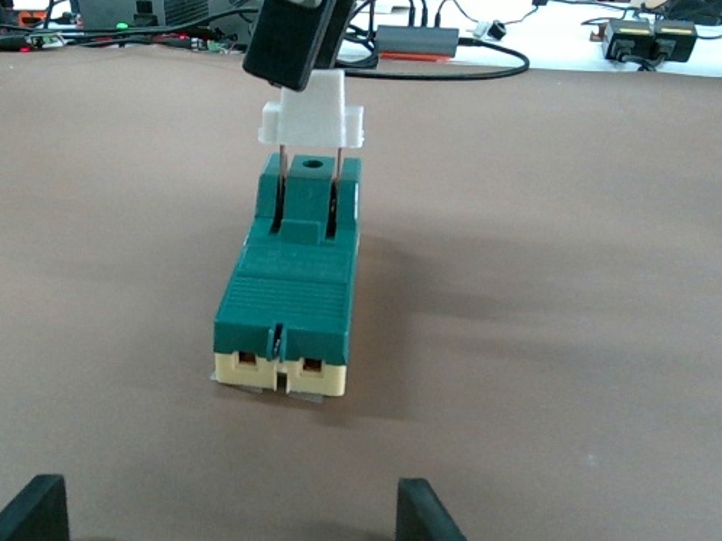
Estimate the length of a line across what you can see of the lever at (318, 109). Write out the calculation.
Real size ≈ 4.1 cm
Endpoints: (263, 109), (363, 109)
Size in the image = 363 − 263 = 100 px
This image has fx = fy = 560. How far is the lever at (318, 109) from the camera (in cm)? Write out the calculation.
Depth = focal length × real size ÷ size in the image = 560 × 4.1 ÷ 100 = 23.0 cm
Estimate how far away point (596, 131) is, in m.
0.424
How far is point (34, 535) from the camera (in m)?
0.131
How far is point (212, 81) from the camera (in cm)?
54.0
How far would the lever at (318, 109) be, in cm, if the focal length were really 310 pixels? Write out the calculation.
Depth = focal length × real size ÷ size in the image = 310 × 4.1 ÷ 100 = 12.7 cm
